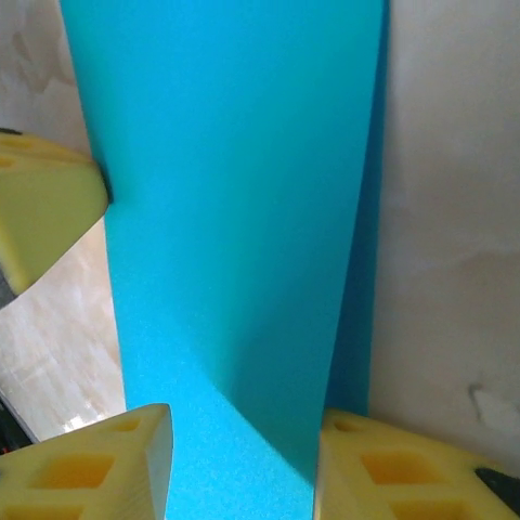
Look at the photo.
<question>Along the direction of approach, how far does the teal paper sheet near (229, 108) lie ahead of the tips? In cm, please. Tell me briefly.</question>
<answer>2.4 centimeters in the pointing direction.</answer>
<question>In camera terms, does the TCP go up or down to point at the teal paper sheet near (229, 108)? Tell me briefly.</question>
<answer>In the picture, up.</answer>
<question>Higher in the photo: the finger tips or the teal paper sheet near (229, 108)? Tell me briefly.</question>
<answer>The teal paper sheet near (229, 108) is higher in the photo.</answer>
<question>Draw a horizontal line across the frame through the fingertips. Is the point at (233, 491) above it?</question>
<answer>No.</answer>
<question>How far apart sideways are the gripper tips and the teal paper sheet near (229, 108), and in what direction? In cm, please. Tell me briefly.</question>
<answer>Probably 0.2 centimeters left.</answer>
